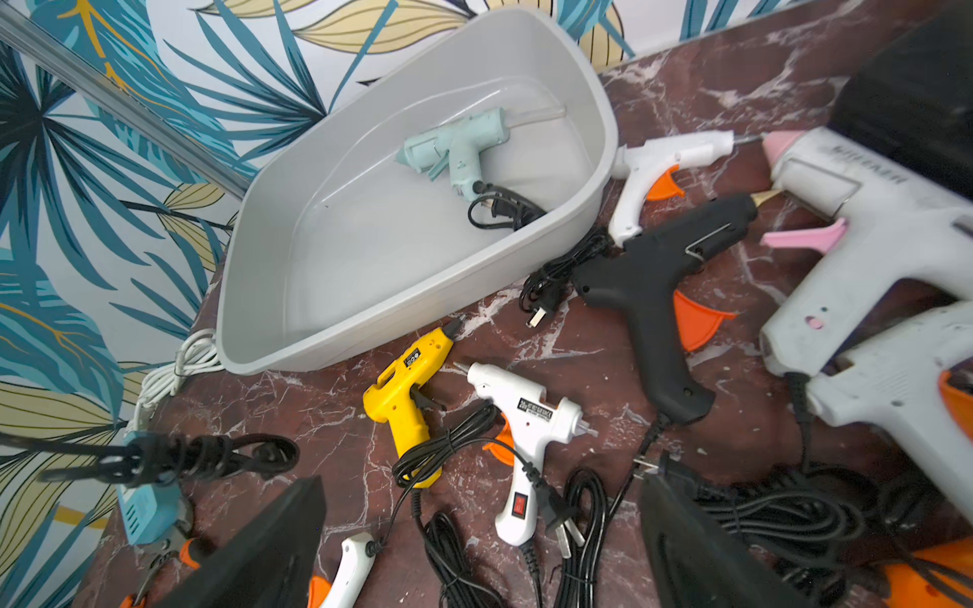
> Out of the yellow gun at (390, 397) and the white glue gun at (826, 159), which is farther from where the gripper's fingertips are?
the white glue gun
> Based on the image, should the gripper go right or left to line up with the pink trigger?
right
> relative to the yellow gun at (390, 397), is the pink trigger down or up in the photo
up
